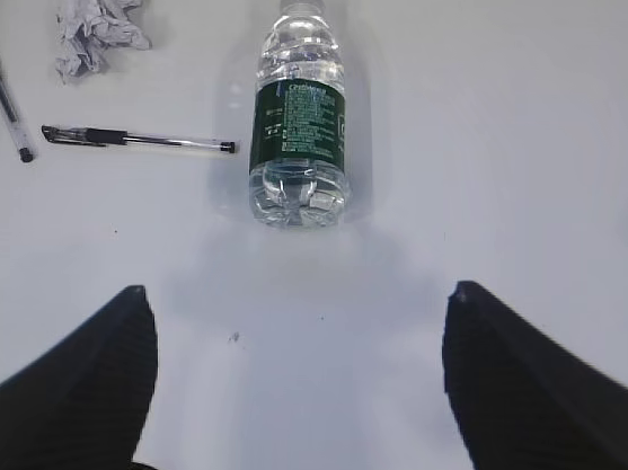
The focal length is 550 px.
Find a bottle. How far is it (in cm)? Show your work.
Pixel: (297, 182)
Edges: (256, 100), (344, 100)
Size in the image = 344 - 256 = 88 px
True size ≈ 5.6 cm
Distance from the camera = focal length · true size / size in the image = 550 · 5.6 / 88 = 35.0 cm
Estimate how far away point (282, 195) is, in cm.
32.5
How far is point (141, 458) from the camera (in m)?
0.34
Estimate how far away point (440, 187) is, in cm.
36.6
